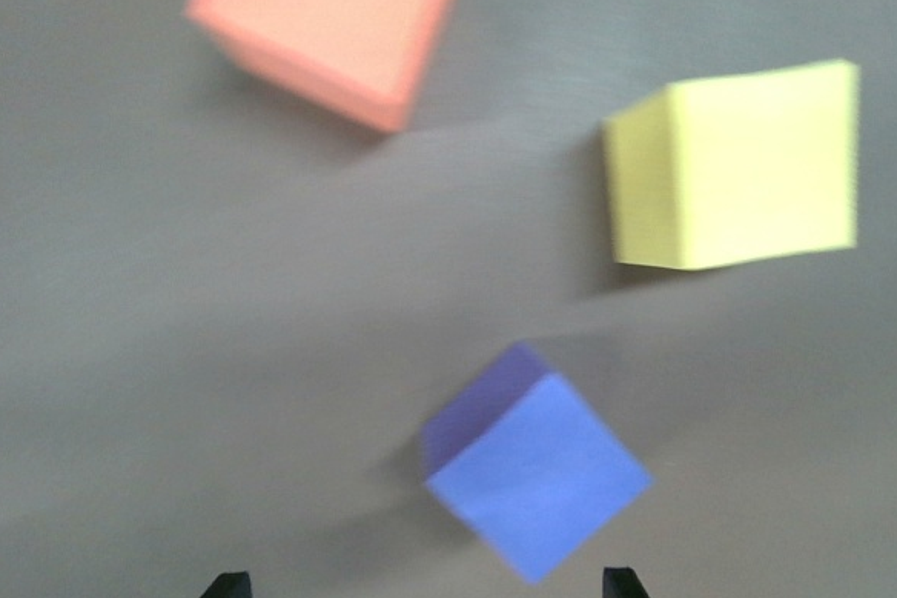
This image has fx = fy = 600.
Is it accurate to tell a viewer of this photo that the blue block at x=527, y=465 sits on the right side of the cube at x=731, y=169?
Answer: No
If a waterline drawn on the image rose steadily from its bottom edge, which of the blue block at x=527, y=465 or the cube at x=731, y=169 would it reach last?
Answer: The cube
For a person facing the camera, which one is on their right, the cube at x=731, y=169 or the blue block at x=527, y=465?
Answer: The blue block
